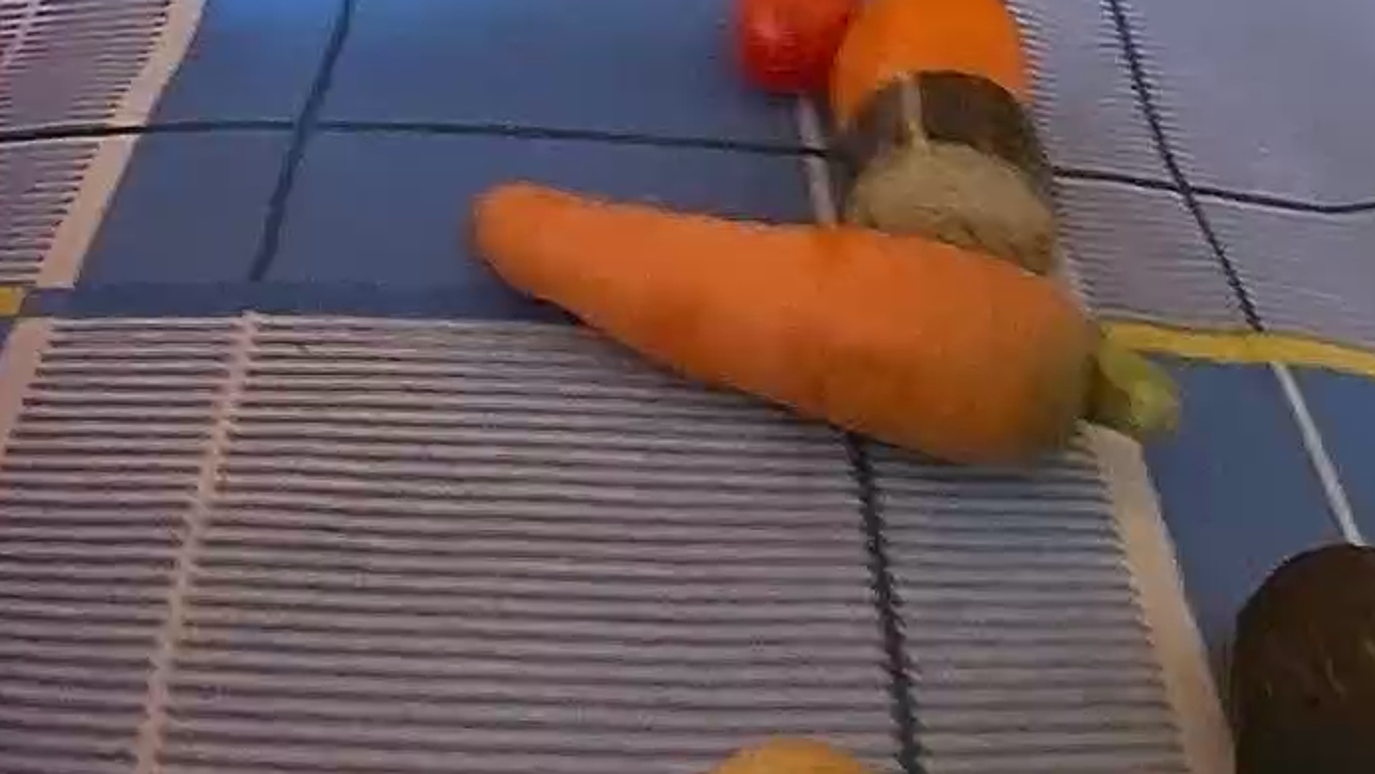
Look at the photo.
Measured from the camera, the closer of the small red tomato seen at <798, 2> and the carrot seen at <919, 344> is the carrot.
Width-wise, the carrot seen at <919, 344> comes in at 3cm.
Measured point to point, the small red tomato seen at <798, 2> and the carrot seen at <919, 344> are 10cm apart.
